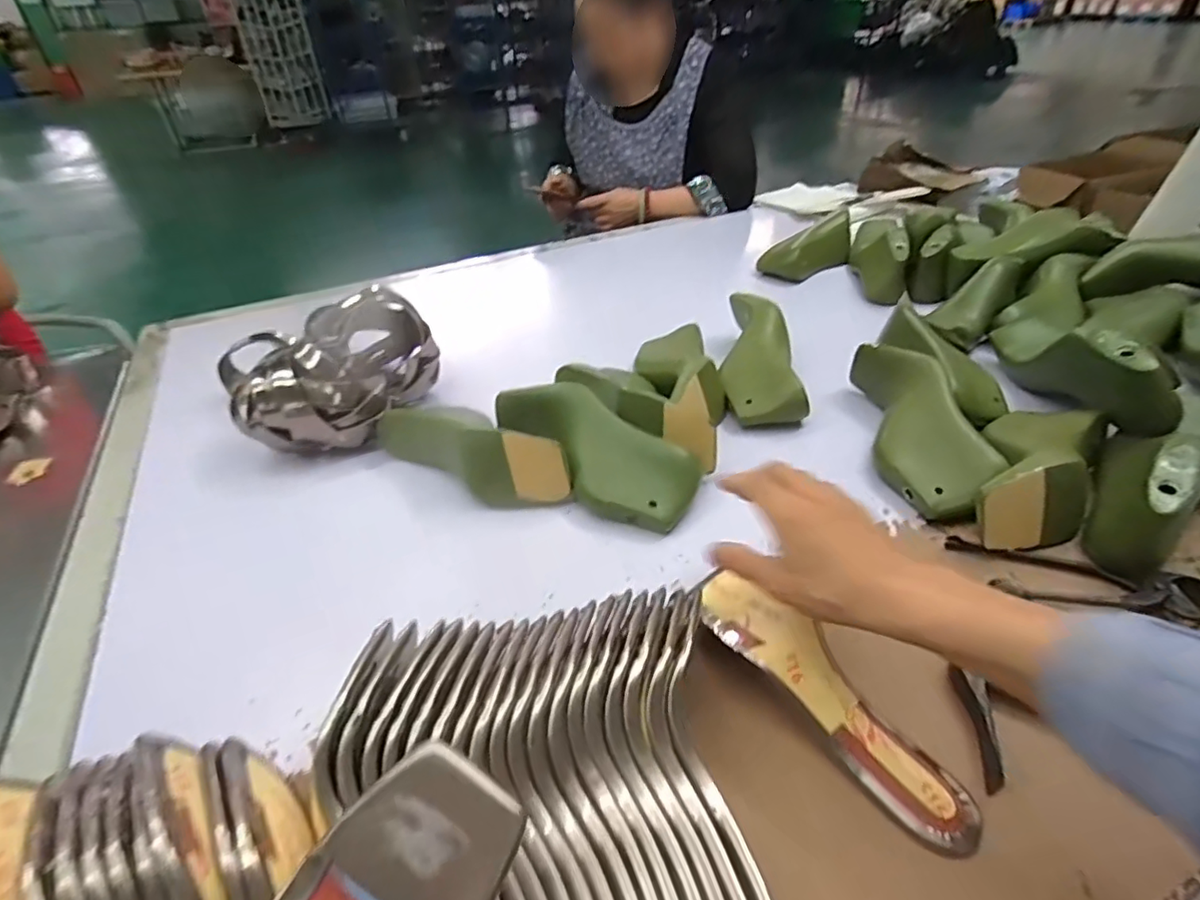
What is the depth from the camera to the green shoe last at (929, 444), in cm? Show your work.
Edges: (858, 347), (972, 514)
Actual size across the view ≈ 20.3 cm
Apparent size = √((972 − 858)² + (514 − 347)²) = 202 px
Focal length ≈ 590 px
Distance from the camera = focal length × actual size / apparent size = 590 × 20.3 / 202 = 59.3 cm
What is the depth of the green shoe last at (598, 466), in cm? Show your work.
Edges: (498, 393), (686, 512)
Actual size across the view ≈ 21.8 cm
Apparent size = √((686 − 498)² + (512 − 393)²) = 222 px
Distance from the camera = focal length × actual size / apparent size = 590 × 21.8 / 222 = 57.9 cm
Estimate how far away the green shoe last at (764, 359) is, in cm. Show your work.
Edges: (738, 292), (777, 425)
Actual size across the view ≈ 16.9 cm
Apparent size = √((777 − 738)² + (425 − 292)²) = 139 px
Distance from the camera = focal length × actual size / apparent size = 590 × 16.9 / 139 = 71.7 cm
